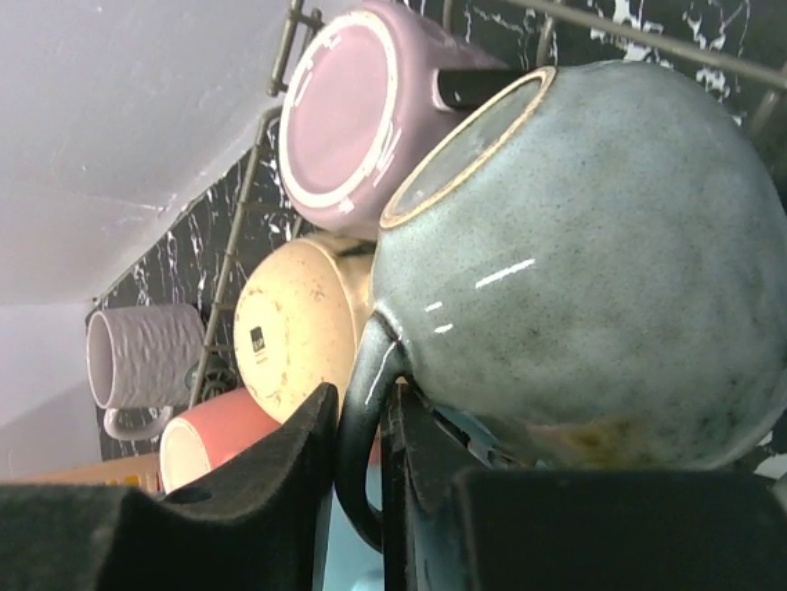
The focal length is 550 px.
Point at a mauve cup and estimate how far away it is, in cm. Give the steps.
Position in the image: (364, 111)
Edge pixels: (294, 207), (431, 20)
Apparent size = √((431 - 294)² + (207 - 20)²) = 232 px
Physical size ≈ 8.3 cm
Distance from the camera = focal length × physical size / apparent size = 550 × 8.3 / 232 = 19.7 cm
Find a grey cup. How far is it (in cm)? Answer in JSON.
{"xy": [588, 285], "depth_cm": 10.3}
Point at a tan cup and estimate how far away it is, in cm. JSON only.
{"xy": [302, 309], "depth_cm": 22.4}
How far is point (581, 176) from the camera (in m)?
0.102
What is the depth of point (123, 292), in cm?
70.9
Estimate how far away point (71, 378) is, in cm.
85.5
